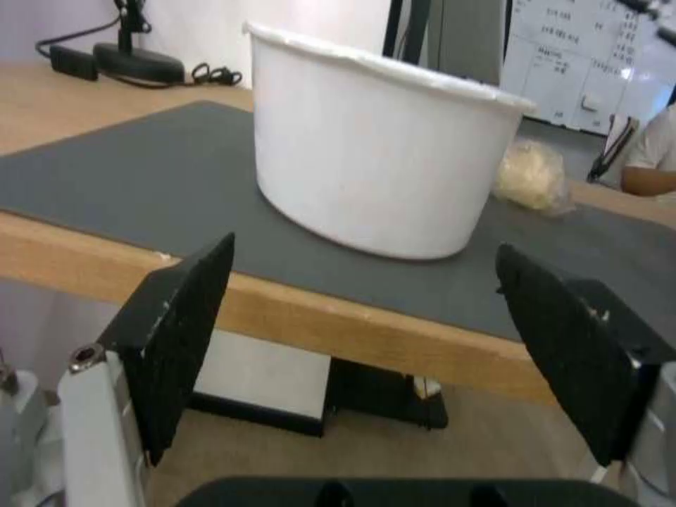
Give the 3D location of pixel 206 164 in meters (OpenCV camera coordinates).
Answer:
(-0.121, -0.061, 0.317)

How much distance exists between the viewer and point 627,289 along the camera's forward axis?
0.30 m

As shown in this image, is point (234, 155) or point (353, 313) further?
point (234, 155)

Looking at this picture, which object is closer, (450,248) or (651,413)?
(651,413)

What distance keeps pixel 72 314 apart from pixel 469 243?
1086mm

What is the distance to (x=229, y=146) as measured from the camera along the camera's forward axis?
37.6 cm

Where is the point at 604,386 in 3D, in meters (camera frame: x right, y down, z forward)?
(0.061, 0.023, 0.077)

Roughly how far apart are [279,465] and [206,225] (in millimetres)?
957

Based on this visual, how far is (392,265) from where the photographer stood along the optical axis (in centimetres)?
24.0

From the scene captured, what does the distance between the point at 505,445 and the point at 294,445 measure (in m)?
0.79

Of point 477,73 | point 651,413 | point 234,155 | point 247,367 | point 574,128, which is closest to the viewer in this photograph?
point 651,413

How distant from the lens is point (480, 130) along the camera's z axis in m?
0.21

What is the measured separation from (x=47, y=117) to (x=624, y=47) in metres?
3.57

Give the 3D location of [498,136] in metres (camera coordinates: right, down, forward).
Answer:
(0.106, -0.058, 0.226)

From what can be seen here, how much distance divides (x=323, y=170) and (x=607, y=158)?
244.8cm

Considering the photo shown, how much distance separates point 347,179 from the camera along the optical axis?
0.719ft

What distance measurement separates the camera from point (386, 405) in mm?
1222

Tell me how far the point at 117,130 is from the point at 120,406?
1.079ft

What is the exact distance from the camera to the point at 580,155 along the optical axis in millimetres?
2995

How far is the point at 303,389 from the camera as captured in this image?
110.1 cm

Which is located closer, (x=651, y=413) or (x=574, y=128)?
(x=651, y=413)

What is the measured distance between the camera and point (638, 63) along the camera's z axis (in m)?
2.66

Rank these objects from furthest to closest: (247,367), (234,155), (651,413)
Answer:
(247,367) → (234,155) → (651,413)
